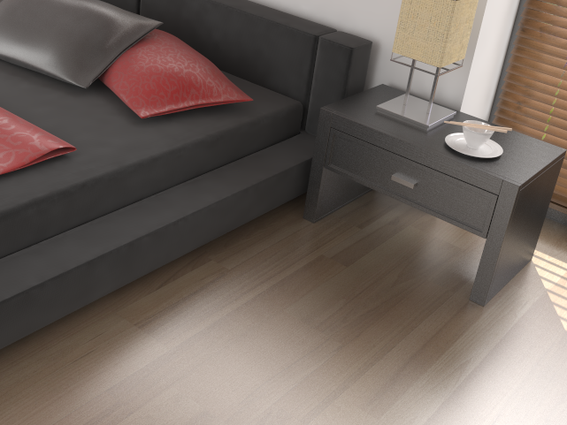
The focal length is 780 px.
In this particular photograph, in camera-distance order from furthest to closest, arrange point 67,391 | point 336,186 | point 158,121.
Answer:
point 336,186 > point 158,121 > point 67,391

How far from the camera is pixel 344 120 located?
253 cm

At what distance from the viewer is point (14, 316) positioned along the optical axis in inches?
74.9

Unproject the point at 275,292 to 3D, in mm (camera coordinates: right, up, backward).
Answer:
(-24, -238, -2367)

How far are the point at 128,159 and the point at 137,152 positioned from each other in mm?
56

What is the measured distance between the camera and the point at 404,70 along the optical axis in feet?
9.32

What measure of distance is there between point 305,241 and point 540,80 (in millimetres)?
1045

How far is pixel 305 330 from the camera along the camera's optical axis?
87.5 inches

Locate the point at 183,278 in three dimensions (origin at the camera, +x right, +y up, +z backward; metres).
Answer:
(-0.30, -0.20, -2.37)

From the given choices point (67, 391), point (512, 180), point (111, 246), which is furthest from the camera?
point (512, 180)

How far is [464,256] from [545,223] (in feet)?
1.60

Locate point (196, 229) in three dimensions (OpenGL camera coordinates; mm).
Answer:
(-262, -50, -2370)

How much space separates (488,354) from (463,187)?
49 cm

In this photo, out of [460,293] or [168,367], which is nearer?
[168,367]

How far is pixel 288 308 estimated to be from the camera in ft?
7.55

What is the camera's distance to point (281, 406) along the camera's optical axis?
76.7 inches

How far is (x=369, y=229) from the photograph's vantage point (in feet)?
9.09

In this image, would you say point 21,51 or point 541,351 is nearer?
point 541,351

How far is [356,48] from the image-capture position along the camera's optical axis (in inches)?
108

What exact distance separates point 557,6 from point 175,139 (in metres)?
1.41

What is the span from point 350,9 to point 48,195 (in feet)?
4.57

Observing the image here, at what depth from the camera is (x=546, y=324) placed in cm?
240

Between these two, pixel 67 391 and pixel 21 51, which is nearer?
pixel 67 391
